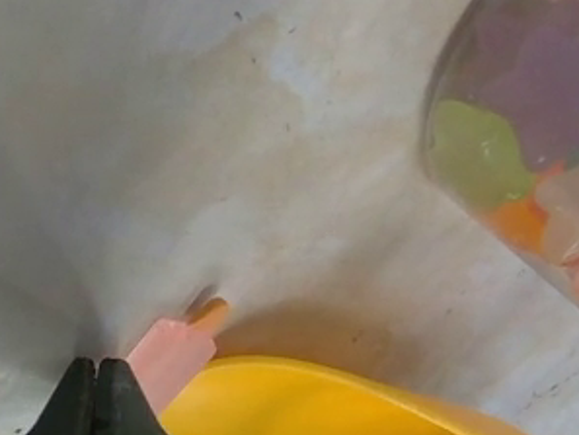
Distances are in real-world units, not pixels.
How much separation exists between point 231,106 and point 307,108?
15 mm

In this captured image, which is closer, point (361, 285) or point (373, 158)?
point (373, 158)

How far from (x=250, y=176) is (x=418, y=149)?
38 mm

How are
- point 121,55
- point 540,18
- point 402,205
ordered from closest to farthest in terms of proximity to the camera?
point 121,55 < point 540,18 < point 402,205

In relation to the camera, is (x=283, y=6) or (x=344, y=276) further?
(x=344, y=276)

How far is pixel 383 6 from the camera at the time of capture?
0.133 m

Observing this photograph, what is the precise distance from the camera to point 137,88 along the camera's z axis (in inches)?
4.44

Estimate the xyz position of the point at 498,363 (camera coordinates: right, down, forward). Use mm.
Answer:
(58, 43, 261)

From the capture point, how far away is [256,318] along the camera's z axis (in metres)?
0.168

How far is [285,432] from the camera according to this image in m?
0.185

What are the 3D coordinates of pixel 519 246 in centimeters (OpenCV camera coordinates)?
(3.8, 0.5, 15.8)

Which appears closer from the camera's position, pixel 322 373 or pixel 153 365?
pixel 153 365

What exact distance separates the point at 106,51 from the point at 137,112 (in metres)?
0.012

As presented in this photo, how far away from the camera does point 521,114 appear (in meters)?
0.143

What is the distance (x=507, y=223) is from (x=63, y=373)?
0.080m

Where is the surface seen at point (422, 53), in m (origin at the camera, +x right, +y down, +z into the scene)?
(0.020, -0.026, 0.145)

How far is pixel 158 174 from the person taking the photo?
0.411 ft

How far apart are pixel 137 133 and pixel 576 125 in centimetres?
6.6

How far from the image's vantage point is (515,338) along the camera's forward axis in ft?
0.835

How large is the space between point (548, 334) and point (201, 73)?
0.596ft

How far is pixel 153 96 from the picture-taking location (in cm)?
11.5

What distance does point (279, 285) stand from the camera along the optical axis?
16.5cm

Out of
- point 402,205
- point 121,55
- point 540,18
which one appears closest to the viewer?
point 121,55
